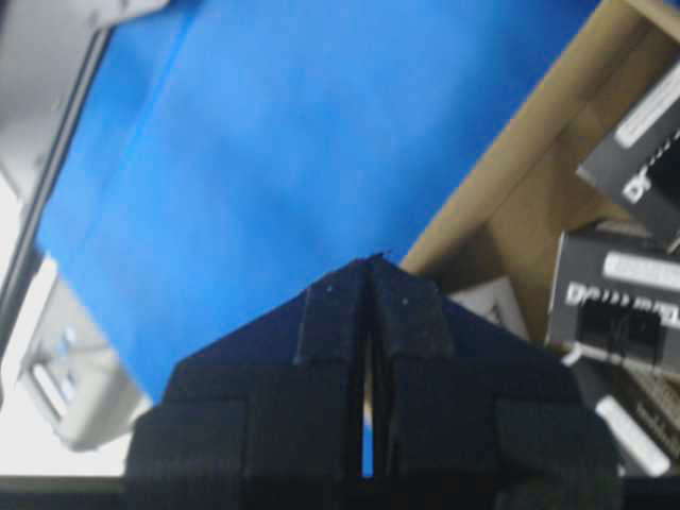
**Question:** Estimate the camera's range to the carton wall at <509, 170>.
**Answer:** Somewhere near 0.320m.

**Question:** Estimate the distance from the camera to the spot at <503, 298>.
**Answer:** It's about 0.343m away.

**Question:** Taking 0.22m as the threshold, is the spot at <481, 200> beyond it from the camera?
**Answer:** yes

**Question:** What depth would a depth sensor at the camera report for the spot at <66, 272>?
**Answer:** About 0.595m.

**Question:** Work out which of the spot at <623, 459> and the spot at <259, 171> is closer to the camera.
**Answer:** The spot at <623, 459> is nearer the lens.

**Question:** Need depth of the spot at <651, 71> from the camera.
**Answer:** It's about 0.305m away.

